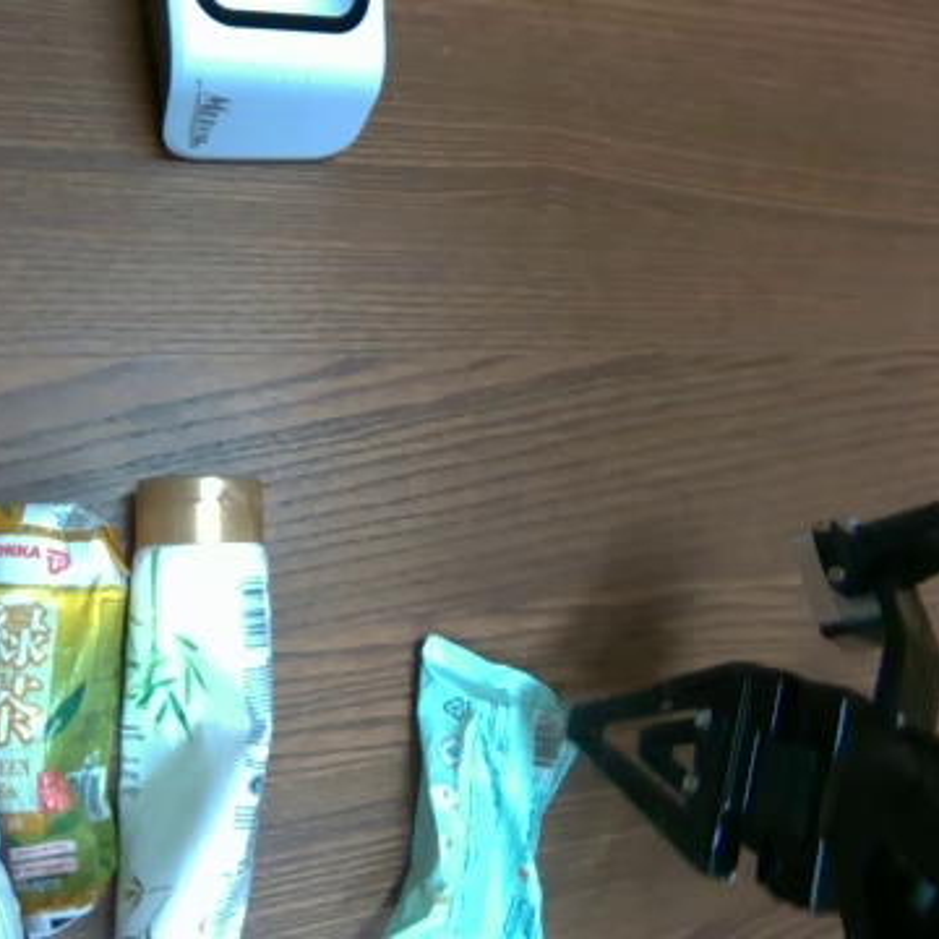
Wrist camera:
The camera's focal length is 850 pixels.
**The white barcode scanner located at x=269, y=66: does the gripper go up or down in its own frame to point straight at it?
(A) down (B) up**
B

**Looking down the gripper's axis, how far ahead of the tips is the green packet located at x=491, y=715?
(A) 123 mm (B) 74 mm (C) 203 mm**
C

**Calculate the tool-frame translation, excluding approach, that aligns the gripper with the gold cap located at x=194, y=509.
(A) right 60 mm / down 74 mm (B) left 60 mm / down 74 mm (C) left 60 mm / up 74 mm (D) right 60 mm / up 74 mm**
B

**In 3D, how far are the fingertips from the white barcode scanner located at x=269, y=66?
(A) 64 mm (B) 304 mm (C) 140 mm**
B

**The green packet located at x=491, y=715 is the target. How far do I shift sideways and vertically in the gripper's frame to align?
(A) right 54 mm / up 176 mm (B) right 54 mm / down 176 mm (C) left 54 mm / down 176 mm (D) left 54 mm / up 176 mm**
B

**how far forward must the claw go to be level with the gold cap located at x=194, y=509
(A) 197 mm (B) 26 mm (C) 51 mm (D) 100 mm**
A

